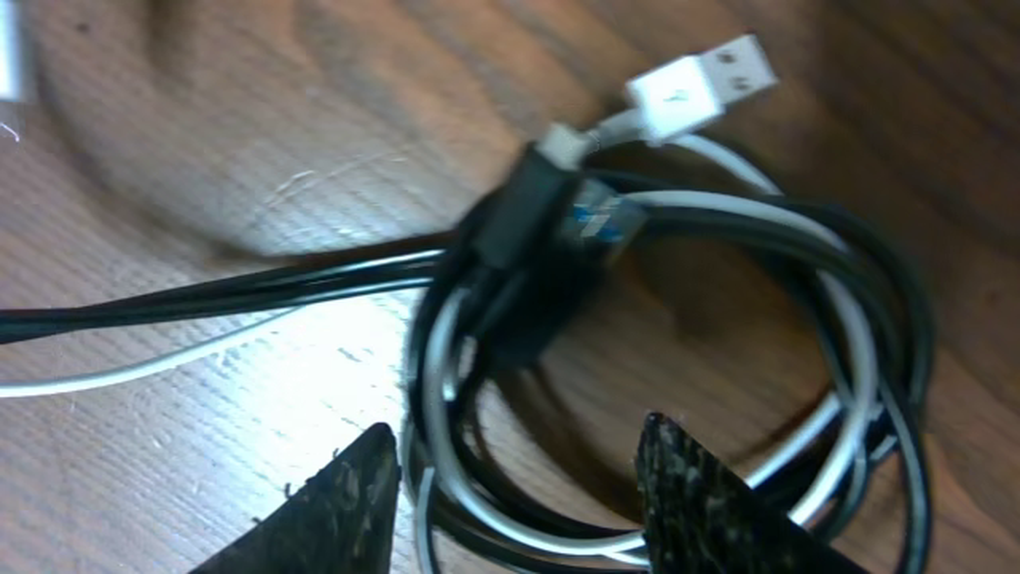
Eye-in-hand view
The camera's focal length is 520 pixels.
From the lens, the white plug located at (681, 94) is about 0.10 metres away.
